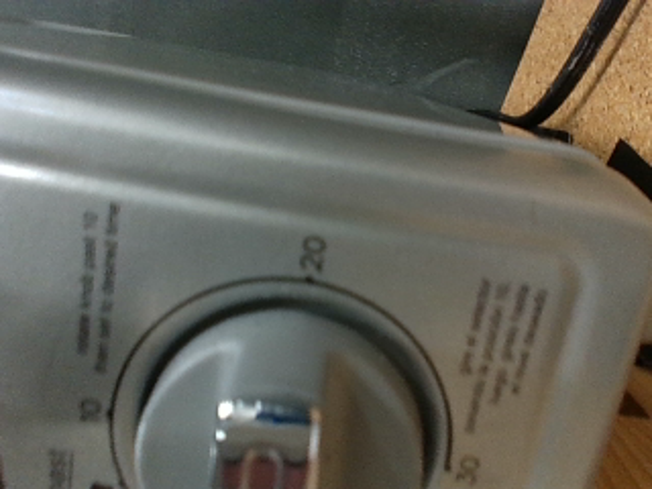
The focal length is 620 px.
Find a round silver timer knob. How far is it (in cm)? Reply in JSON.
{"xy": [278, 400], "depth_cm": 6.4}
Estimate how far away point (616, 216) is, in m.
0.074
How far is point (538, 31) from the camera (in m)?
0.300
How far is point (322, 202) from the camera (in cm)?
7.1
